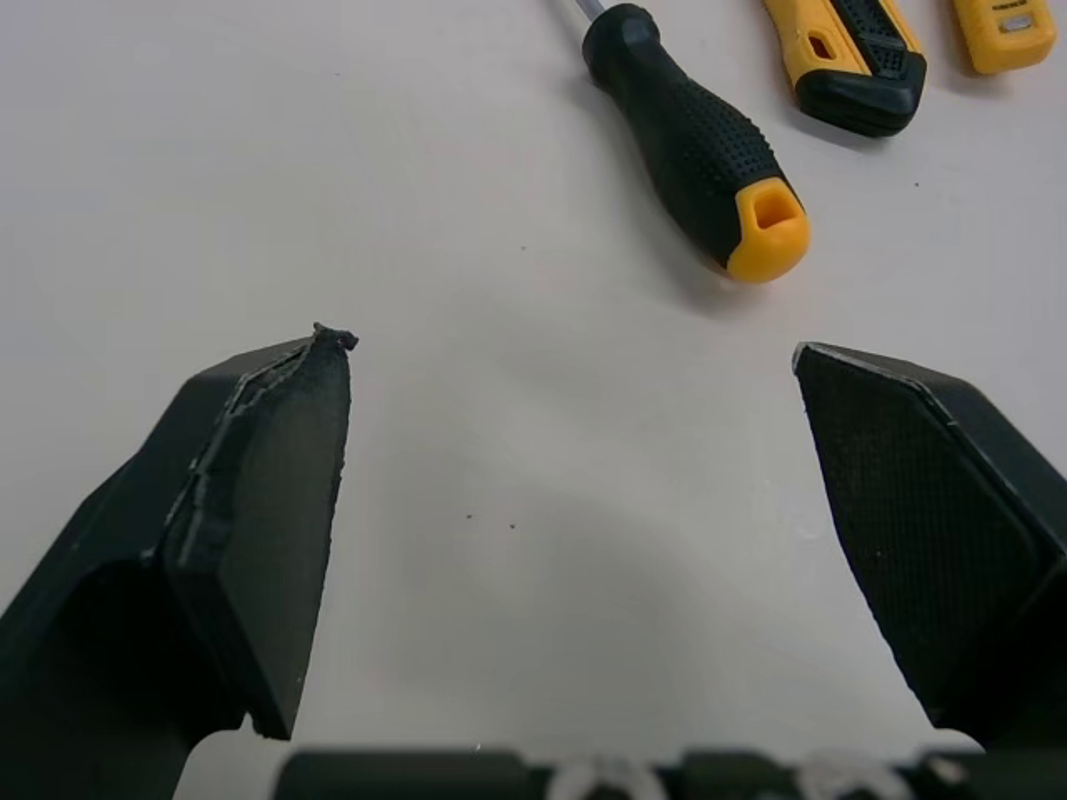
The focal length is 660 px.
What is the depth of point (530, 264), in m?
0.167
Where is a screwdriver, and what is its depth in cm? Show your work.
Position in the image: (721, 182)
Endpoints: (643, 158), (732, 108)
Apparent size = √((732 − 643)² + (158 − 108)²) = 102 px
Actual size ≈ 2.6 cm
Depth = focal length × actual size / apparent size = 660 × 2.6 / 102 = 16.8 cm
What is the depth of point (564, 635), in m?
0.123
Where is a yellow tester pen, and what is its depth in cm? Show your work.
Position in the image: (854, 57)
Endpoints: (787, 68), (926, 68)
Apparent size = 926 − 787 = 139 px
Actual size ≈ 3.9 cm
Depth = focal length × actual size / apparent size = 660 × 3.9 / 139 = 18.5 cm
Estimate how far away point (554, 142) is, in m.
0.185
